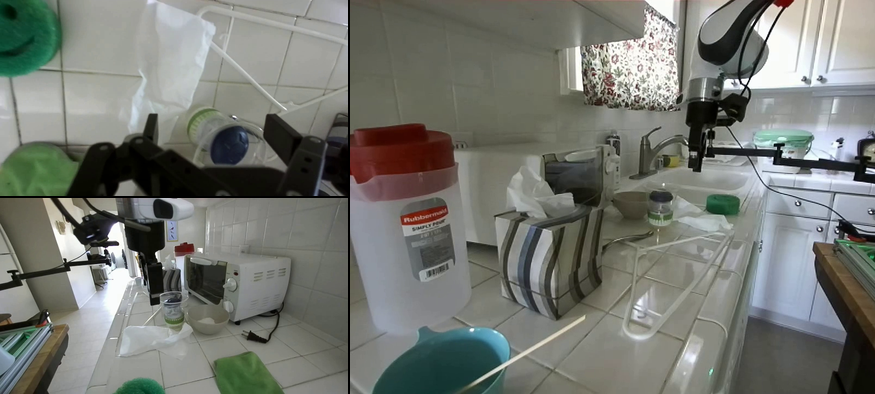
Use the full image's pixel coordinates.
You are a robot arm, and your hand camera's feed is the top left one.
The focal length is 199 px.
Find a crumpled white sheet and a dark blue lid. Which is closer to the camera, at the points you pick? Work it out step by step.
Crumpled white sheet: at (176, 60), depth ~ 26.2 cm
Dark blue lid: at (229, 146), depth ~ 23.8 cm
Comparison: 23.8 < 26.2
Closer to the camera: dark blue lid
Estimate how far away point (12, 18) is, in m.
0.20
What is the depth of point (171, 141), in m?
0.33
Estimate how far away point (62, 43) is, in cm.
24.9
